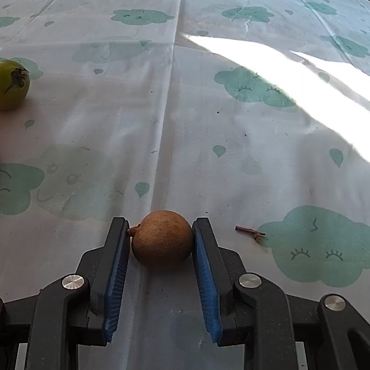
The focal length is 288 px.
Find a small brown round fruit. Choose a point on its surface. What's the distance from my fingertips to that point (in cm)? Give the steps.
Where the fingertips would meet: pixel (160, 233), depth ≈ 12.9 cm
Small brown round fruit: pixel (161, 244), depth ≈ 10.3 cm
Ahead = object depth - fingertip depth = 10.3 - 12.9 = -2.6 cm
Right of the fingertips ≈ 0.0 cm
Down from the fingertips ≈ -0.3 cm
Total distance = √(ahead² + right² + down²) = √((-2.6)² + 0.0² + (-0.3)²) = 2.6 cm
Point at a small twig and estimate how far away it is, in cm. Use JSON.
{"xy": [250, 232], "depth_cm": 12.8}
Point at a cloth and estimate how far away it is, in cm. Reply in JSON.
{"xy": [347, 98], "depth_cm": 19.2}
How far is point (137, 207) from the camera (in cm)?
13.8
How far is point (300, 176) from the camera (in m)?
0.15
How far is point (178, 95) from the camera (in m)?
0.19
